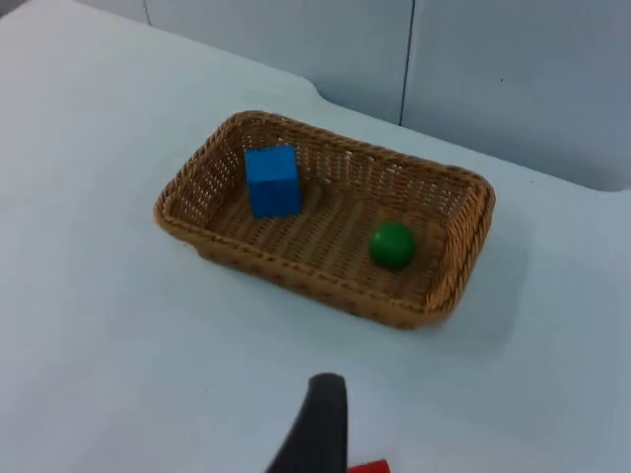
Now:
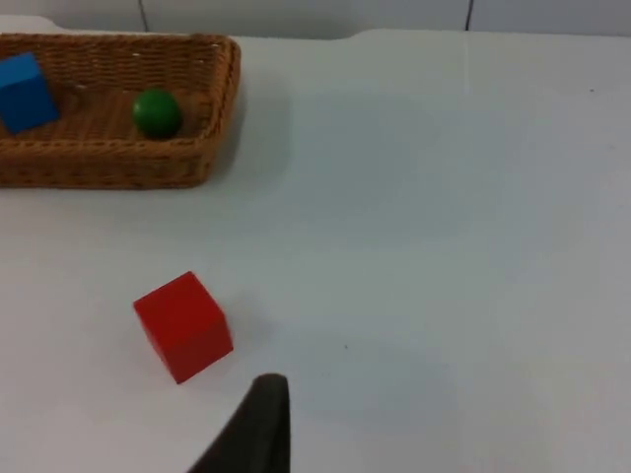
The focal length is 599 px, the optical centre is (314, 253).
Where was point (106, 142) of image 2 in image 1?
[338, 281]
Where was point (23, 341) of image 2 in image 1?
[213, 452]
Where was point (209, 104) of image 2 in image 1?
[444, 241]
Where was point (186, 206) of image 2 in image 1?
[393, 350]
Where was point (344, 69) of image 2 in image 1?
[600, 229]
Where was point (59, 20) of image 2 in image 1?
[321, 86]
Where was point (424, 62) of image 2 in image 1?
out of view
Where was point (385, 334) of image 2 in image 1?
out of view
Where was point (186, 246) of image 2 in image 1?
[382, 400]
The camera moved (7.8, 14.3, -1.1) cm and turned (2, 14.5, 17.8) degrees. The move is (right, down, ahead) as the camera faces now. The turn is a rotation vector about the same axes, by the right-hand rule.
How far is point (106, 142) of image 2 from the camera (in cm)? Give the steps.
In image 1: (338, 281)
Lens distortion: small
With the camera's turn undone = (338, 281) rotated by (-2, -14.5, -17.8) degrees = (198, 317)
Disparity in y = 317 - 142 = 175 px
Pixels from centre = 317 - 253 = 64 px
Depth = (focal length * move down - pixels from centre * move ahead) / disparity = (599 * 14.3 - 64 * (-1.1)) / 175 = (8565.7 - (-70.4)) / 175 = 8636.1 / 175 = 49.3 cm
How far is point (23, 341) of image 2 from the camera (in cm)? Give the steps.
In image 1: (213, 452)
Lens distortion: small
With the camera's turn undone = (213, 452) rotated by (-2, -14.5, -17.8) degrees = (124, 537)
Disparity in y = 537 - 341 = 196 px
Pixels from centre = 537 - 253 = 284 px
Depth = (focal length * move down - pixels from centre * move ahead) / disparity = (599 * 14.3 - 284 * (-1.1)) / 196 = (8565.7 - (-312.4)) / 196 = 8878.1 / 196 = 45.3 cm
